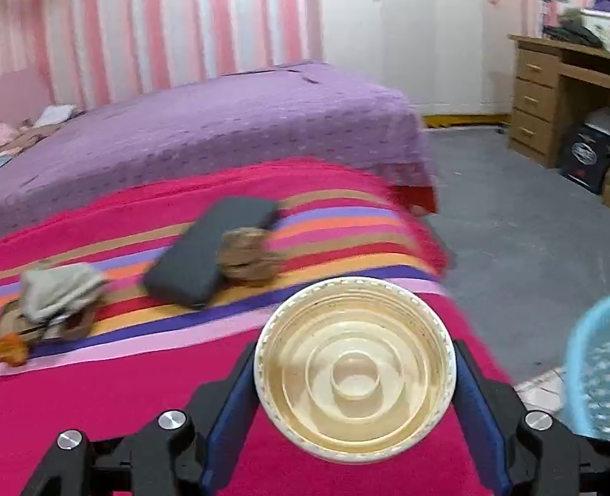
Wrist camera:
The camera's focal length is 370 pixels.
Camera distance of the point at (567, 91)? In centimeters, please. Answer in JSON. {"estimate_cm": 148.1}
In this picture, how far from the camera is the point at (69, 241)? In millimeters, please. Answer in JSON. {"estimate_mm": 393}
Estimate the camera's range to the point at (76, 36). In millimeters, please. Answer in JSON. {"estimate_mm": 2201}
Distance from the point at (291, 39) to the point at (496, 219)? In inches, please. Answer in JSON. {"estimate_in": 85.2}
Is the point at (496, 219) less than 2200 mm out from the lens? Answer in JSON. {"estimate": true}
